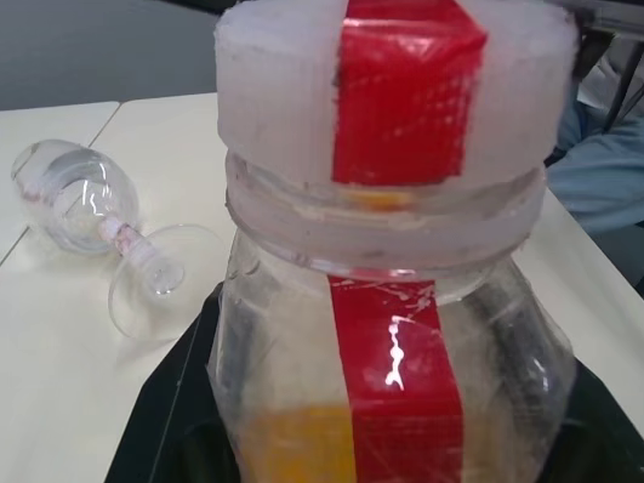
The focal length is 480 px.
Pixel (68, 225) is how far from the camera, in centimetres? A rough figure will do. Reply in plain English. In camera coordinates, pixel (68, 225) has a depth of 29 cm.
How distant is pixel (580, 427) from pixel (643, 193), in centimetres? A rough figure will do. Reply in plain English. Pixel (580, 427) lies at a distance from pixel (643, 193) of about 98 cm.
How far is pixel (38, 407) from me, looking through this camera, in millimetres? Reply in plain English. Looking through the camera, pixel (38, 407) is about 227 mm away.
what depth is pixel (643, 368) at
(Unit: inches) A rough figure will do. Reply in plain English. The distance between the lens and pixel (643, 368) is 9 in.
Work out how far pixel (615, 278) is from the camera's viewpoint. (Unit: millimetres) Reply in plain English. The depth of pixel (615, 278) is 287 mm.
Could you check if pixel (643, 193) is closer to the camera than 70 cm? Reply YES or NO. NO
